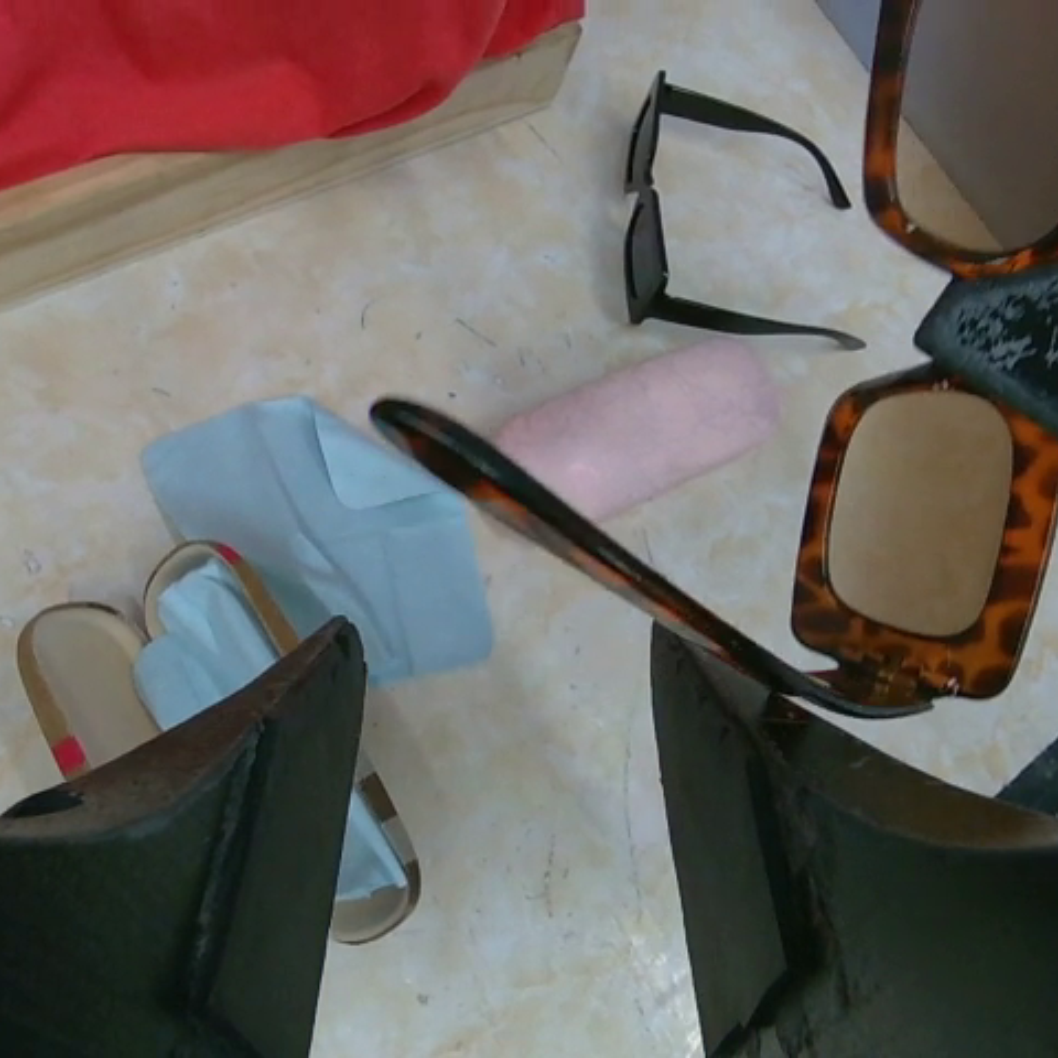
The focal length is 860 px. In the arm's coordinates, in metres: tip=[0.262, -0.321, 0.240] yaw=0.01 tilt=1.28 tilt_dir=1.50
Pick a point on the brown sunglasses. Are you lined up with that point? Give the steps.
Brown sunglasses: pixel (911, 519)
Where the gripper would land if lowered straight down: (371, 786)
Gap right in the image ≈ 0.078 m
Gap up in the image ≈ 0.026 m
Image right, in the arm's axes = (cos(yaw), sin(yaw)) = (cos(0.01), sin(0.01)) = (1.000, 0.010)
Image up, in the arm's axes = (-sin(yaw), cos(yaw)) = (-0.010, 1.000)
Move = gap right × image right + gap up × image up = 0.078 × (1.000, 0.010) + 0.026 × (-0.010, 1.000) = (0.078, 0.027) m
New position = tip + move = (0.262, -0.321) + (0.078, 0.027) = (0.340, -0.294) m
Length of the move = √(0.078² + 0.027²) = 0.083 m
Lined up (within 0.02 m)? 0.083 ≥ 0.02, so no
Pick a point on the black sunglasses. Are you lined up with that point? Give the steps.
Black sunglasses: pixel (642, 221)
Where the gripper would land if lowered straight down: (371, 786)
Gap right in the image ≈ 0.120 m
Gap up in the image ≈ 0.285 m
Image right, in the arm's axes = (cos(yaw), sin(yaw)) = (cos(0.01), sin(0.01)) = (1.000, 0.010)
Image up, in the arm's axes = (-sin(yaw), cos(yaw)) = (-0.010, 1.000)
Move = gap right × image right + gap up × image up = 0.120 × (1.000, 0.010) + 0.285 × (-0.010, 1.000) = (0.117, 0.286) m
New position = tip + move = (0.262, -0.321) + (0.117, 0.286) = (0.379, -0.035) m
Length of the move = √(0.117² + 0.286²) = 0.309 m
Lined up (within 0.02 m)? 0.309 ≥ 0.02, so no
